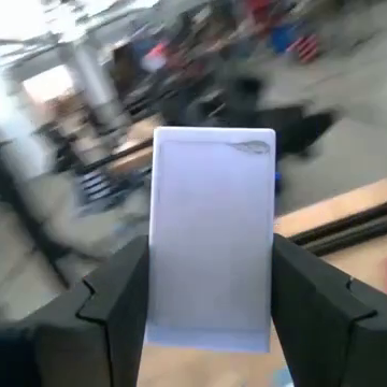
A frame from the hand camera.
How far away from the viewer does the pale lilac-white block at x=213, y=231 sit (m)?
That's 0.095 metres.
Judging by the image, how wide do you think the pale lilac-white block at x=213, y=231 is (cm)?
Something like 3.4 centimetres.
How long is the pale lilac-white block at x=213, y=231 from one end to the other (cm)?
I make the pale lilac-white block at x=213, y=231 about 6.0 centimetres.
